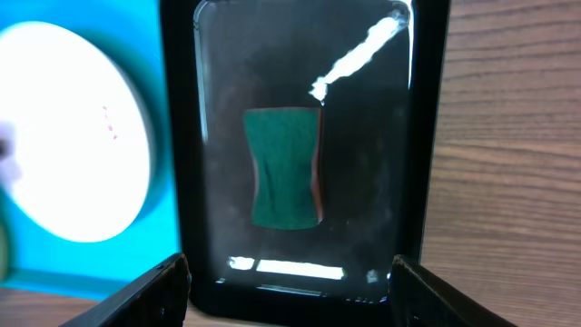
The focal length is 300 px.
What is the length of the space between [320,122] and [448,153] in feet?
0.33

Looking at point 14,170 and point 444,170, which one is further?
point 14,170

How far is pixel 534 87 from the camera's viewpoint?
20.7cm

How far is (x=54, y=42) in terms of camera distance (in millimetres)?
250

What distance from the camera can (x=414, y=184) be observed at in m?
0.22

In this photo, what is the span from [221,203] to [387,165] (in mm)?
149

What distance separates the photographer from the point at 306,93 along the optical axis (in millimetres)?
234

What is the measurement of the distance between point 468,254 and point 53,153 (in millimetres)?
393

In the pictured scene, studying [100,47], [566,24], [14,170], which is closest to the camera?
[566,24]

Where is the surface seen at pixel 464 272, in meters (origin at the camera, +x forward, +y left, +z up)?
(0.246, -0.149, -0.092)

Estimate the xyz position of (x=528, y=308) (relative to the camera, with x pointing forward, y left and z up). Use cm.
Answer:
(24.3, -20.1, -12.1)

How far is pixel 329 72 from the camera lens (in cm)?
22.8

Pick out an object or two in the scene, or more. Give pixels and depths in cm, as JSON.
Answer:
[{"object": "sponge", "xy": [283, 168], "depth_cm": 24.9}]

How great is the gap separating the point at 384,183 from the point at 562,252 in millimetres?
147

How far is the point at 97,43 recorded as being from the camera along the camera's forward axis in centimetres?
25.4

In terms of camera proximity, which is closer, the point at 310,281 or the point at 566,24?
the point at 566,24

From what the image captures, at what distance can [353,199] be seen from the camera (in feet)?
0.81

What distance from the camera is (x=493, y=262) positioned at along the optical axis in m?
0.24
